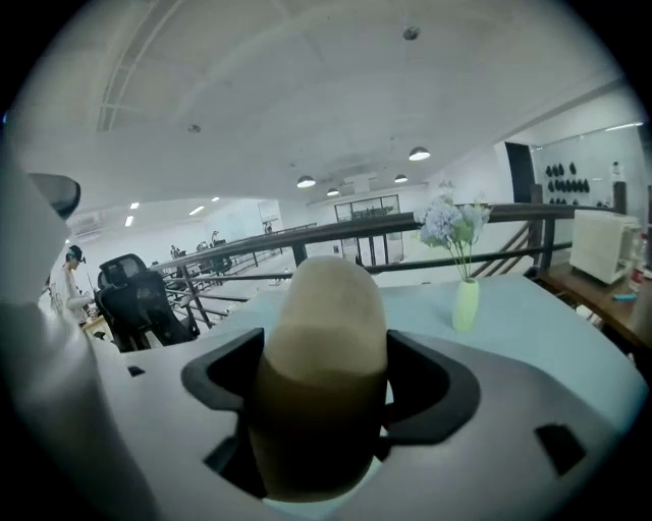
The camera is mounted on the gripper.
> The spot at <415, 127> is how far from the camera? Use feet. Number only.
9.8
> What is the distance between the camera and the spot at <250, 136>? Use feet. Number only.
8.7
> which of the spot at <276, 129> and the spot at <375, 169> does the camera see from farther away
spot at <375, 169>
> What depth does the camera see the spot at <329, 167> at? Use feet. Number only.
16.4
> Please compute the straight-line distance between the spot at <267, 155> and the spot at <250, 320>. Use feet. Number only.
14.8
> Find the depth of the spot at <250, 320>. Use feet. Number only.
1.6
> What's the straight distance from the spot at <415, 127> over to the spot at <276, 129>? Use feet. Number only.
11.4
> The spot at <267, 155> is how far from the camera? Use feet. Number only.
11.7
